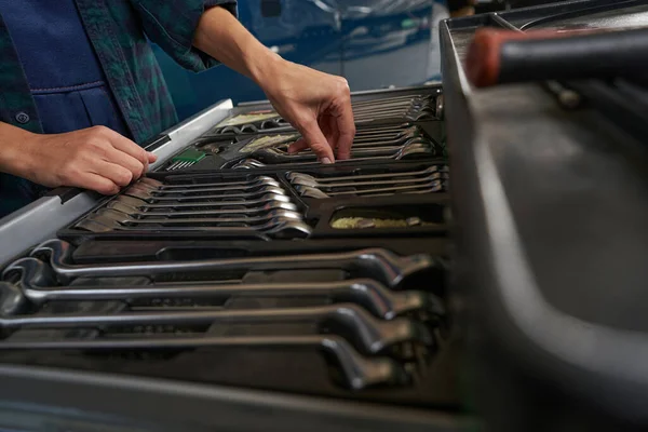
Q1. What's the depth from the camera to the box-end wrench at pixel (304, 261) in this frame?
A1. 0.387 m

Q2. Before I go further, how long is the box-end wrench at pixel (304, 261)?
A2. 0.280 m

